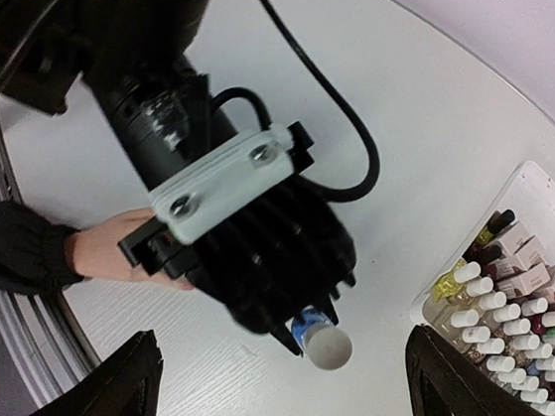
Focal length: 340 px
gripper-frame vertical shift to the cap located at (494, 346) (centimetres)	down: 16.4
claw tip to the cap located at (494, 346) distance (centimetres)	27.5
